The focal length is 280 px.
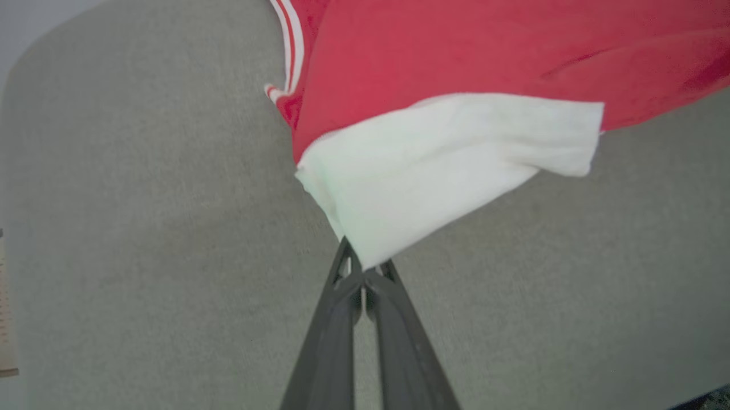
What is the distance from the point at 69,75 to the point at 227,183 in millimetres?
205

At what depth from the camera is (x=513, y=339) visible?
20.3 cm

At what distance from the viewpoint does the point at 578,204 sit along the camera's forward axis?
214 millimetres

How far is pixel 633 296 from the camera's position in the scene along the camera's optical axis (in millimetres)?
210

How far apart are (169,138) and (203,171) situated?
0.044 meters

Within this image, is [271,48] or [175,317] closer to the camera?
[175,317]

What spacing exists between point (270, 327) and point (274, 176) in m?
0.111

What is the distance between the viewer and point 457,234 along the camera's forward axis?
20.8 cm

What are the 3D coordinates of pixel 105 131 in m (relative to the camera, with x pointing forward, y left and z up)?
(0.234, 0.220, 0.054)

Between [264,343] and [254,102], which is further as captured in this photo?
[254,102]

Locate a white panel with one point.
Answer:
(445, 165)

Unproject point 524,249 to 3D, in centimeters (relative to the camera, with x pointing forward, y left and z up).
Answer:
(20.8, -12.2, -4.2)

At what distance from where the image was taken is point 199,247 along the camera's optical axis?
0.682 ft

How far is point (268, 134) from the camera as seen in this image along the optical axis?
22.6 centimetres

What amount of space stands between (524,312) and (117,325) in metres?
0.303

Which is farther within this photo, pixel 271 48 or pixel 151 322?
pixel 271 48

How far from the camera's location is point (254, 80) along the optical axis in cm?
23.9

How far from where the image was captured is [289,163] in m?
0.219
